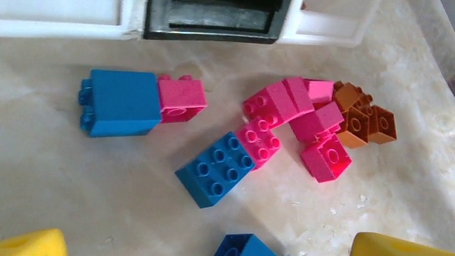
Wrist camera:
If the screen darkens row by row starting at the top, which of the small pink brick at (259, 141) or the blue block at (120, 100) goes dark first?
The blue block

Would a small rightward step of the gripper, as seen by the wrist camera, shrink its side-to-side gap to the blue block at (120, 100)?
No

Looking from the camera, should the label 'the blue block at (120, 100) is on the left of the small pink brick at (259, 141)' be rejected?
No

